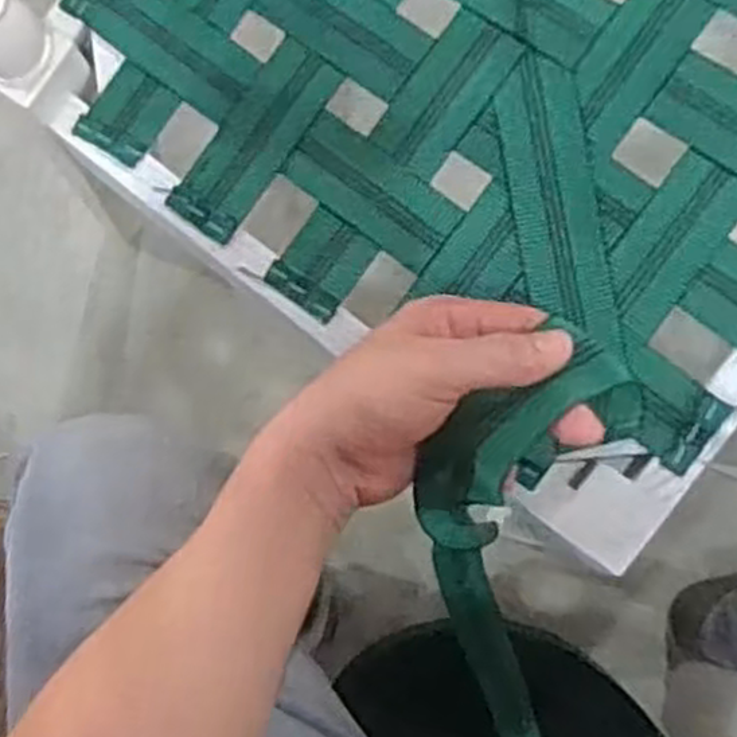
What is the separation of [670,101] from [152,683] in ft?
1.387

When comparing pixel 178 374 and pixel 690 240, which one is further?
pixel 178 374

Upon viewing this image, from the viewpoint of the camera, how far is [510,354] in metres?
0.463

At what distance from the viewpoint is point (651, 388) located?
0.561m

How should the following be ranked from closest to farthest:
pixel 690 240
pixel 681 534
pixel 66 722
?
pixel 66 722 < pixel 690 240 < pixel 681 534

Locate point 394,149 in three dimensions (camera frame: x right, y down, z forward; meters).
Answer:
(0.012, -0.122, 0.593)

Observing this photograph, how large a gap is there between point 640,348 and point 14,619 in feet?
1.199

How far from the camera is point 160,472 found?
49.1 centimetres

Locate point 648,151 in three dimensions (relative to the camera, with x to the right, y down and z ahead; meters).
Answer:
(0.149, -0.115, 0.587)

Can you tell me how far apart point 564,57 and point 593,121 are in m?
0.040

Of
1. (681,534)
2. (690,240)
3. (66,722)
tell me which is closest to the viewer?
(66,722)

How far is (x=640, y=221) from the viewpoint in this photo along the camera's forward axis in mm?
583

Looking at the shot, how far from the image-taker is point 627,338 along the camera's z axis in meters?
0.572

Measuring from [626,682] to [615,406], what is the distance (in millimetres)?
502

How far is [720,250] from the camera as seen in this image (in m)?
0.580

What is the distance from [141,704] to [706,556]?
0.705 m

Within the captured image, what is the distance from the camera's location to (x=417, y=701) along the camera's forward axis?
0.908 m

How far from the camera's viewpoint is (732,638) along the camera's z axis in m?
0.857

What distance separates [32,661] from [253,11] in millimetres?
396

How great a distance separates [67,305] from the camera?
39.92 inches

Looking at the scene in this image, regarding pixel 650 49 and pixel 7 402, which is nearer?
pixel 650 49

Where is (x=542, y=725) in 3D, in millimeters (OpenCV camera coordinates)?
(160, 329, 901)
